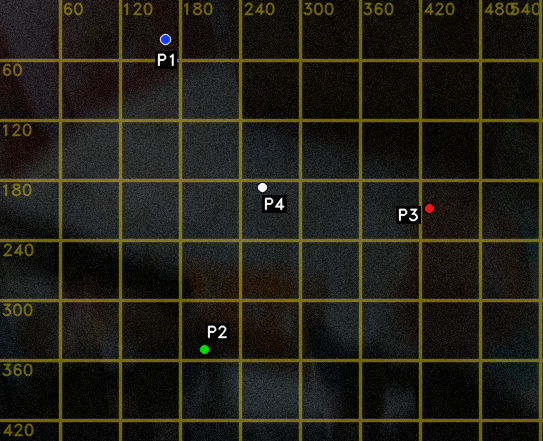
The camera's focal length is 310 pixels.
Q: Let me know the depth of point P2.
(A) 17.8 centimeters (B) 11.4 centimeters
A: B
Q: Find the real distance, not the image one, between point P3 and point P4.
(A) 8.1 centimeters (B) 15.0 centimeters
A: B
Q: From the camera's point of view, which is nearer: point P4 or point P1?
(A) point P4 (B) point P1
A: A
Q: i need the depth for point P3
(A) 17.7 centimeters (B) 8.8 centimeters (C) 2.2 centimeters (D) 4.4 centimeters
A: A
